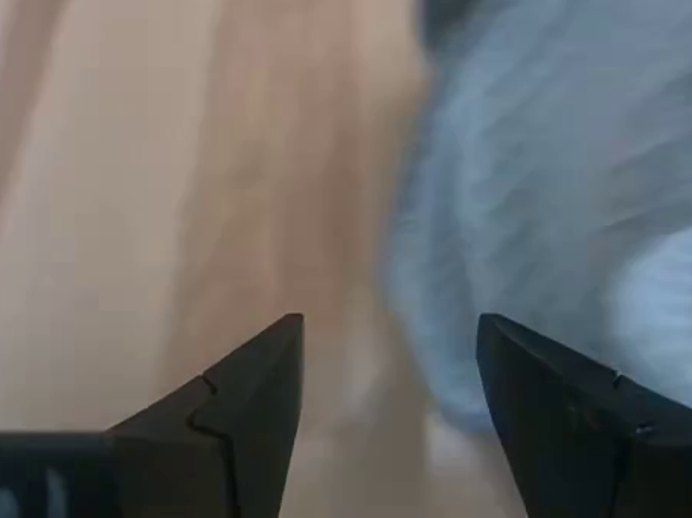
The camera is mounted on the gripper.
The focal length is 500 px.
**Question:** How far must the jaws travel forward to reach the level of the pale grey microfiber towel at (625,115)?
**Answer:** approx. 2.1 in

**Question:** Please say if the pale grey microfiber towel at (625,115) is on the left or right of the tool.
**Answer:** right

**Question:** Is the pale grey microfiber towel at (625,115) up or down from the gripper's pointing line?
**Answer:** up

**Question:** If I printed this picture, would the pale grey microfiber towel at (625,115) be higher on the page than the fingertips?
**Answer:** yes

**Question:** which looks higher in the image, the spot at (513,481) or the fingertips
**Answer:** the fingertips

